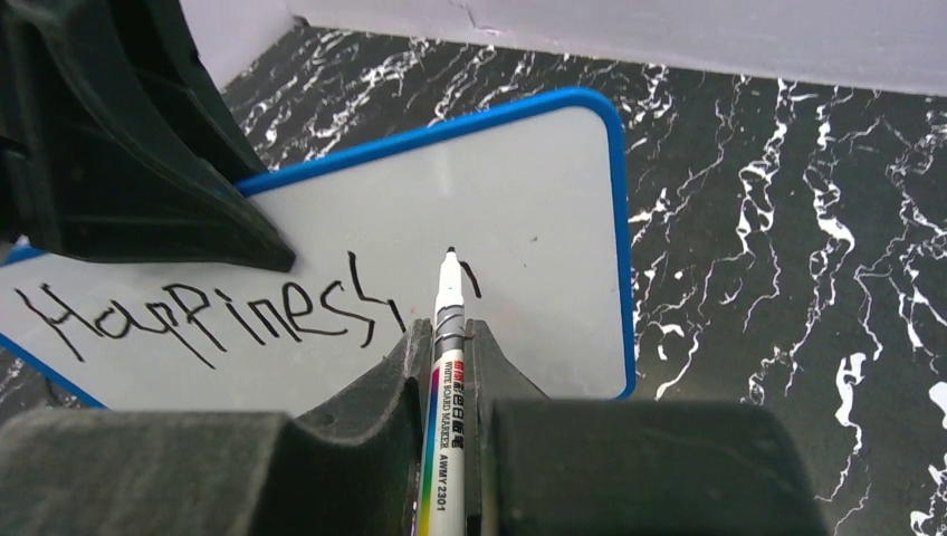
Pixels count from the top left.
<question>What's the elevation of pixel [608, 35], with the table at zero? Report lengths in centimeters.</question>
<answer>1.9 cm</answer>
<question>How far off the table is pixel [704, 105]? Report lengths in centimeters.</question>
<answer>0.0 cm</answer>
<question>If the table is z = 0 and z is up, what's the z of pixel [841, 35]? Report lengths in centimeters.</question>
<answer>4.1 cm</answer>
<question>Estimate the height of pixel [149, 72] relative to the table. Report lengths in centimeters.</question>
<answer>26.8 cm</answer>
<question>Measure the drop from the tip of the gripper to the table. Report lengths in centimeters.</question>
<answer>20.5 cm</answer>
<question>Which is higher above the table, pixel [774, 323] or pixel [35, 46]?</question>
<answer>pixel [35, 46]</answer>
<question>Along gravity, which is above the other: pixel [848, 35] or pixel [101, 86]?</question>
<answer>pixel [101, 86]</answer>
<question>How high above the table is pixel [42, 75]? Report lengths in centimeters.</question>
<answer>28.8 cm</answer>
